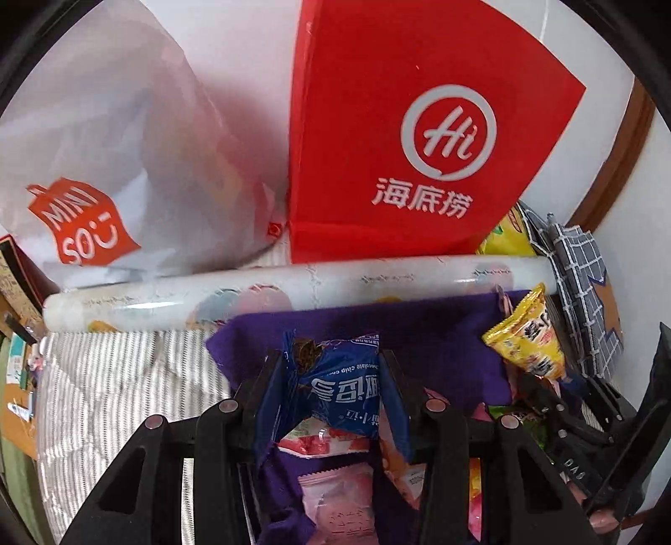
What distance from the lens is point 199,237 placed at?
16.9cm

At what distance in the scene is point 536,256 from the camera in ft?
0.941

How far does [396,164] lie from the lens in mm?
173

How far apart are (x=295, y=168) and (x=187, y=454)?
0.181 metres

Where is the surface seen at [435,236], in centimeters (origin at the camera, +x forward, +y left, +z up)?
(24.1, -10.5, 5.5)

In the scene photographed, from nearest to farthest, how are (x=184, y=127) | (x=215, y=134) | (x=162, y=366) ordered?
(x=184, y=127) → (x=215, y=134) → (x=162, y=366)

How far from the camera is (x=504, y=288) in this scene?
0.234 m

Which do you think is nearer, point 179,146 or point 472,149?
point 179,146

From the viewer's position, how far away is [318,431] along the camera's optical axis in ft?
0.491

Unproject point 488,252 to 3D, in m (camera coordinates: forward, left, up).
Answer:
(0.277, -0.196, 0.049)

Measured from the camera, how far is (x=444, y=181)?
18.7 cm

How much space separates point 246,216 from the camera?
207mm

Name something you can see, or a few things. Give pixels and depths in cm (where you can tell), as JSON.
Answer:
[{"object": "white Miniso bag", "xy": [104, 168]}, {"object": "purple fabric bin", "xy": [419, 327], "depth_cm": 21.5}, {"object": "yellow bag", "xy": [526, 335], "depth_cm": 16.7}, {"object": "rolled sheet", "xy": [293, 289], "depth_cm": 18.4}, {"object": "blue cookie packet", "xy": [341, 392], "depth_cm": 10.6}]

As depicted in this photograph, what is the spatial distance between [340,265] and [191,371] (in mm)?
147

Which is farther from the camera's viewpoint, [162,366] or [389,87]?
[162,366]

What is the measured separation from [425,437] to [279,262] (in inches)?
8.54

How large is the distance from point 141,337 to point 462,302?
0.960 feet

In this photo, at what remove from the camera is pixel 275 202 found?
10.68 inches
